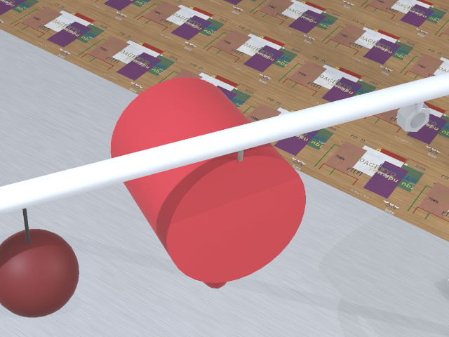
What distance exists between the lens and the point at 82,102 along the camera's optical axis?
96.3 cm

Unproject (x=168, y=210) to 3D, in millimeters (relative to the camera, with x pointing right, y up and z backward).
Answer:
(-29, -21, -439)

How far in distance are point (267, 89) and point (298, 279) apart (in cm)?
156.9

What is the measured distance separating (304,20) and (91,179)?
7.463 feet

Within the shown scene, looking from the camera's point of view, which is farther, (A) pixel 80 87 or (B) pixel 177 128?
(A) pixel 80 87

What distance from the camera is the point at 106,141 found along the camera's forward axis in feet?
3.005

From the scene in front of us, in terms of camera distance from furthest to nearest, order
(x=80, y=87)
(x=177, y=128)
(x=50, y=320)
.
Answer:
(x=80, y=87) → (x=50, y=320) → (x=177, y=128)

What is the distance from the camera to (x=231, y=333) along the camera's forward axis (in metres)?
0.738

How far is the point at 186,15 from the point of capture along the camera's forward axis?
101.50 inches

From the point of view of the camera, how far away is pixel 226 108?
48.2 centimetres

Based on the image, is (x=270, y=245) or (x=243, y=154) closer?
(x=243, y=154)

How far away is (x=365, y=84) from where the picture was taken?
7.784ft

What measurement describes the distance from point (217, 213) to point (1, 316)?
35.9cm

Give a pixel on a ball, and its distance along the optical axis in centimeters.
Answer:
[36, 273], 39.8 centimeters

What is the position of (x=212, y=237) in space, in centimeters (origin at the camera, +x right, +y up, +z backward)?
(-0.6, -3.6, -45.4)

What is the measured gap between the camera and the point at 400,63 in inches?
96.89

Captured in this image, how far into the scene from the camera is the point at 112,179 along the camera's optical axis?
39.4 cm

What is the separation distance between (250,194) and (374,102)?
0.263 feet

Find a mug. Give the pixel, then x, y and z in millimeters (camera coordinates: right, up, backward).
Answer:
(212,196), at (-6, -14, -438)
